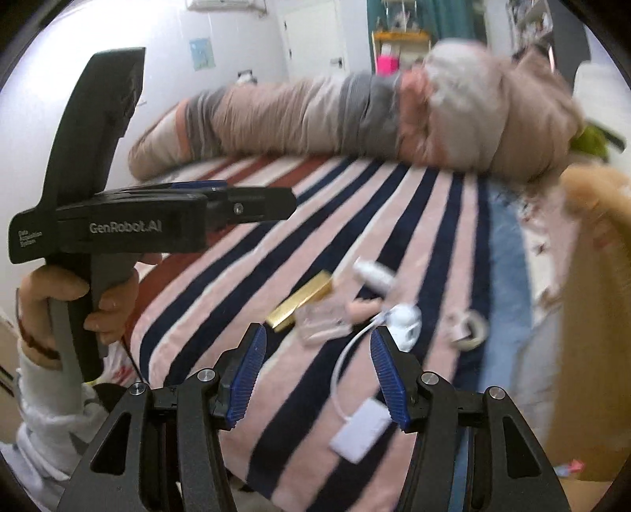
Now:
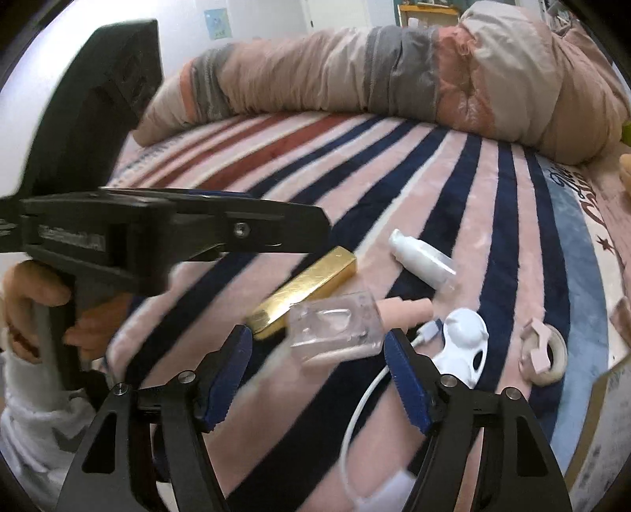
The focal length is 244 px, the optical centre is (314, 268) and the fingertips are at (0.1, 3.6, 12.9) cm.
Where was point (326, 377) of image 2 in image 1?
[319, 348]
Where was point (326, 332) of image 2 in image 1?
[318, 321]
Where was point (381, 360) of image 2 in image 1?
[352, 336]
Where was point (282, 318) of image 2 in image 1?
[290, 317]
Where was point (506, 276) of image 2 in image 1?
[438, 283]
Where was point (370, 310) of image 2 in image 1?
[343, 307]
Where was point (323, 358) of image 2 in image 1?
[317, 337]
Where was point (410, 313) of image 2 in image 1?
[367, 308]
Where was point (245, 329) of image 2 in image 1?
[260, 328]
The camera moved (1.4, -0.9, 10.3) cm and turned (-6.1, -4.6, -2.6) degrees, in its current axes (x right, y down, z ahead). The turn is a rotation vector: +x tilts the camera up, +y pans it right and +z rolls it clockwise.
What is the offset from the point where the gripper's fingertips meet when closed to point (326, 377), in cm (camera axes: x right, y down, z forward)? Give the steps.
In image 1: (319, 348)
Lens distortion: small
Corrected for the turn = (319, 348) rotated by (6.1, 4.6, 2.6) degrees = (335, 321)
Parallax in y = 321 − 377 = -56 px
Pixels from centre = 321 − 268 = 53 px
Depth = (focal length × move down − pixels from centre × move ahead) ÷ parallax = (244 × (-0.9) − 53 × 10.3) ÷ (-56) = (-219.6 − 545.9) ÷ (-56) = -765.5 ÷ (-56) = 13.7 cm
Right of the camera ≈ 0.7 cm
Down from the camera ≈ 6.6 cm
From the fingertips = (right, down, depth) − fingertips = (0.7, 6.6, 13.7) − (0.1, 3.6, 12.9) = (0.6, 3.0, 0.8) cm
Between the fingers? no
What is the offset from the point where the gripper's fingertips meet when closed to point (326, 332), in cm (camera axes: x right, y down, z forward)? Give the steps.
In image 1: (318, 321)
Lens distortion: small
Corrected for the turn = (318, 321) rotated by (6.1, 4.6, 2.6) degrees = (336, 295)
Parallax in y = 295 − 332 = -37 px
Pixels from centre = 295 − 268 = 27 px
Depth = (focal length × move down − pixels from centre × move ahead) ÷ parallax = (244 × (-0.9) − 27 × 10.3) ÷ (-37) = (-219.6 − 278.1) ÷ (-37) = -497.7 ÷ (-37) = 13.5 cm
Right of the camera = (x − centre x) × depth ÷ focal length = (326 − 314) × 13.5 ÷ 244 = 0.7 cm
Down from the camera = (y − centre y) × depth ÷ focal length = (332 − 268) × 13.5 ÷ 244 = 3.5 cm
From the fingertips = (right, down, depth) − fingertips = (0.7, 3.5, 13.5) − (0.1, 3.6, 12.9) = (0.6, -0.1, 0.6) cm
Between the fingers? maybe
